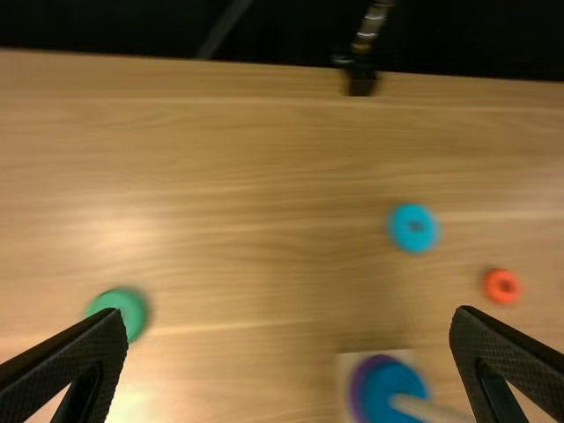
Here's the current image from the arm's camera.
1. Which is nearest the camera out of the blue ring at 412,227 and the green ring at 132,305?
The green ring
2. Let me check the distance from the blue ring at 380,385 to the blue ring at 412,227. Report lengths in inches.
~7.4in
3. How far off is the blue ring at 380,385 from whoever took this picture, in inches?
~12.4in
